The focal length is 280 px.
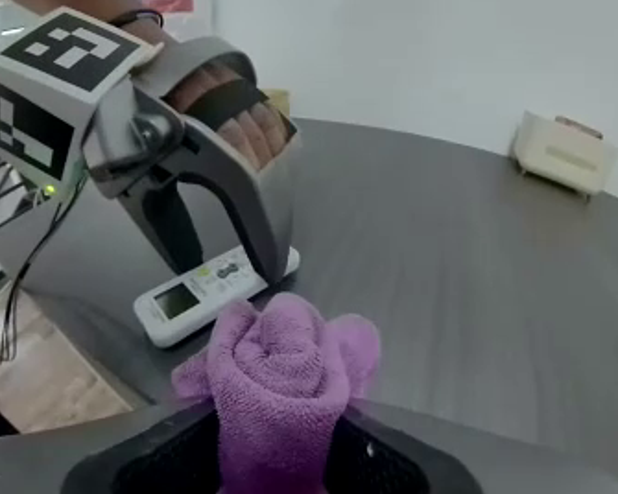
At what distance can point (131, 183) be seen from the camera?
13.7cm

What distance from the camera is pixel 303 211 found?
1.083 ft

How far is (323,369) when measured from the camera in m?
0.097

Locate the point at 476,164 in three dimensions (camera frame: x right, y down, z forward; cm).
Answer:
(35.4, -17.2, 54.1)

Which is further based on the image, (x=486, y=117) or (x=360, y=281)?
(x=486, y=117)

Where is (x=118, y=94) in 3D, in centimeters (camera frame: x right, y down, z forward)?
(-8.2, -6.9, 9.7)

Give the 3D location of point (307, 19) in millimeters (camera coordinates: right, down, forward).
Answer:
(12, -601, 624)

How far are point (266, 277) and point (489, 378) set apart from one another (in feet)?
0.551

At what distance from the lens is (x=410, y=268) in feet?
0.837

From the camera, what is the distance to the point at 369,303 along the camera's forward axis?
0.216 metres

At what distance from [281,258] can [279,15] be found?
2.600 feet

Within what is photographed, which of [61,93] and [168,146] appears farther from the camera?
[168,146]

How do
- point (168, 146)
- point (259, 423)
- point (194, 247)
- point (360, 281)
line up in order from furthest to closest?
1. point (360, 281)
2. point (194, 247)
3. point (168, 146)
4. point (259, 423)

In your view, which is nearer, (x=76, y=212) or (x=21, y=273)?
(x=21, y=273)

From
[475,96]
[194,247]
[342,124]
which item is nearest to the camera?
[194,247]

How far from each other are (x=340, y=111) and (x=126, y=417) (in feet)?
2.667

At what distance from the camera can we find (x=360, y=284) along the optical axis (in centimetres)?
23.3

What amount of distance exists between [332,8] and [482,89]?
1.361 feet

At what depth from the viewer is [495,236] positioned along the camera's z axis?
0.314m

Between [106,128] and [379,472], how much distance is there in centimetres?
16.2

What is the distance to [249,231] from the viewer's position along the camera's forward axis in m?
0.156

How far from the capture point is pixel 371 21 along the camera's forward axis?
582mm

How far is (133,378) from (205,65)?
0.192 m
